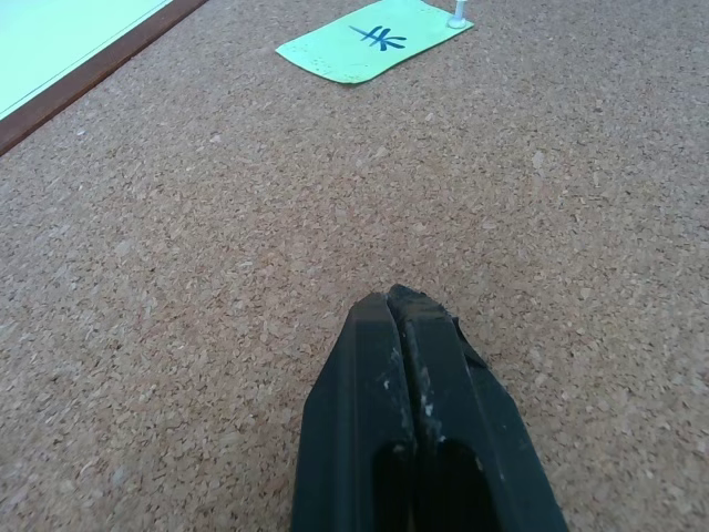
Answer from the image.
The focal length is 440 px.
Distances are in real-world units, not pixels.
- point [463, 134] → point [247, 451] length: 11.6 cm
- point [463, 134] camera depth: 14.6 cm
- point [505, 286] z distance from camera: 10.9 cm
- depth of point [11, 423]: 9.9 cm
- farthest of point [247, 451] and point [527, 155]: point [527, 155]
- line length point [11, 423] to point [527, 155]: 15.6 cm
- more remote of point [422, 89] and point [691, 406]: point [422, 89]
